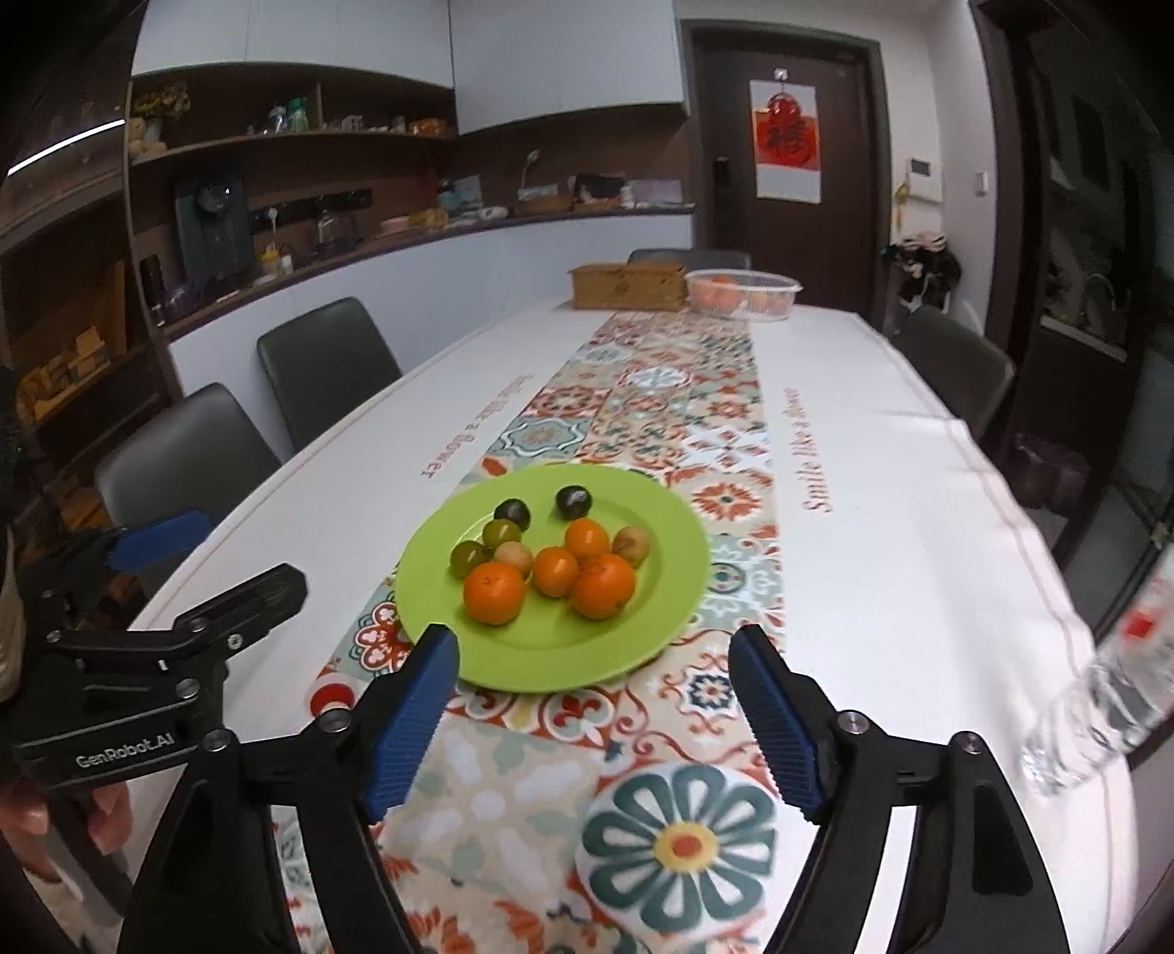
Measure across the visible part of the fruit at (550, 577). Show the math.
True size: about 3.4 cm
Edges: (542, 595), (565, 548)
Size in the image = sqrt((565 - 542)^2 + (595 - 548)^2) = 52 px
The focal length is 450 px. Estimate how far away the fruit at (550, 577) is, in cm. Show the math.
Depth = focal length * true size / size in the image = 450 * 3.4 / 52 = 29.4 cm
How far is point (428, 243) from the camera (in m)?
1.367
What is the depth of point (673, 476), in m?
0.409
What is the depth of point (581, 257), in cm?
178.5
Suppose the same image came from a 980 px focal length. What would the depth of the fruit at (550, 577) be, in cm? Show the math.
Depth = focal length * true size / size in the image = 980 * 3.4 / 52 = 64.1 cm
